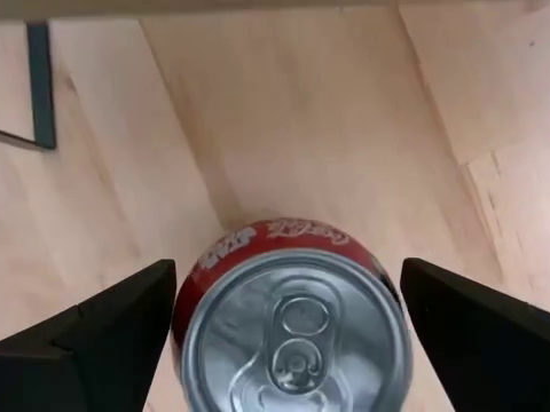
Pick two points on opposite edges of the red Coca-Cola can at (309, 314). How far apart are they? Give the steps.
Actual size ≈ 5.5 cm
Opposite edges: (174, 314), (402, 314)
Size in the image = 402 - 174 = 228 px
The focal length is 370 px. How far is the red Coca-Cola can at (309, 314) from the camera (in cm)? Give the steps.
Depth = focal length · actual size / size in the image = 370 · 5.5 / 228 = 8.9 cm
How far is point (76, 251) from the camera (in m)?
0.201
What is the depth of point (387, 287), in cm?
8.7
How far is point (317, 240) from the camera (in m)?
0.091
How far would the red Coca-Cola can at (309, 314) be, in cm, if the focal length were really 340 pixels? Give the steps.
Depth = focal length · actual size / size in the image = 340 · 5.5 / 228 = 8.2 cm
